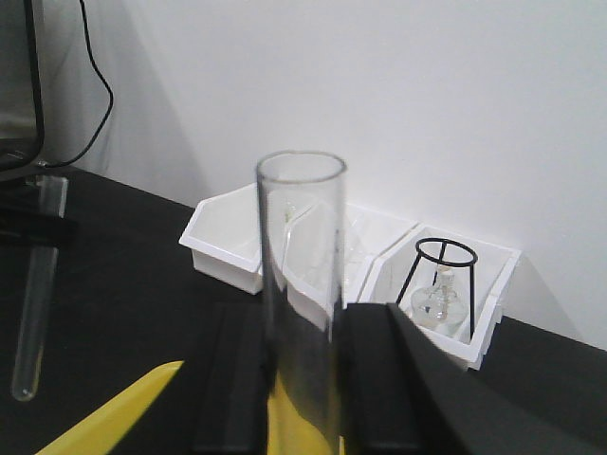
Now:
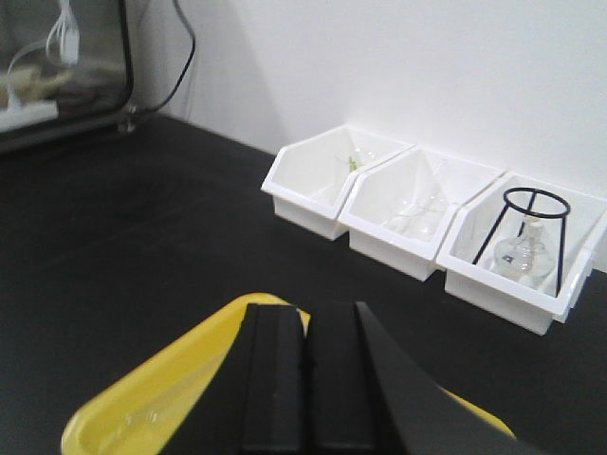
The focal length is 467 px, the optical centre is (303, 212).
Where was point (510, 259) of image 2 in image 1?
[427, 308]
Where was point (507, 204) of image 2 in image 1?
[420, 254]
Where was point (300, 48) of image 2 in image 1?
[221, 105]
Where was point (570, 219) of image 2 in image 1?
[477, 267]
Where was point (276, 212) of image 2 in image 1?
[195, 266]
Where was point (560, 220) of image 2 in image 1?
[468, 268]
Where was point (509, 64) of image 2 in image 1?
[416, 124]
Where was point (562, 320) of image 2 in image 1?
[477, 367]
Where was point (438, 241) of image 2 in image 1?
[357, 292]
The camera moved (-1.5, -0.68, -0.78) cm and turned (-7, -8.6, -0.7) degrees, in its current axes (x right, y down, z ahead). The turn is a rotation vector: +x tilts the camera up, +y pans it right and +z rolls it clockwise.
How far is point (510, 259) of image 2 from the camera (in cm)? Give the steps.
In image 1: (427, 308)
Lens distortion: small
Without the rotation = (427, 308) rotated by (7, 8.6, 0.7) degrees = (502, 255)
Disparity in x = 502 - 510 = -8 px, too small to triangulate
Depth by eye: about 64.6 cm
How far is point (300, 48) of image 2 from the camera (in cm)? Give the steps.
In image 1: (221, 105)
Lens distortion: small
Without the rotation = (221, 105) rotated by (7, 8.6, 0.7) degrees = (292, 44)
Disparity in x = 292 - 300 = -8 px, too small to triangulate
Depth by eye: about 92.5 cm
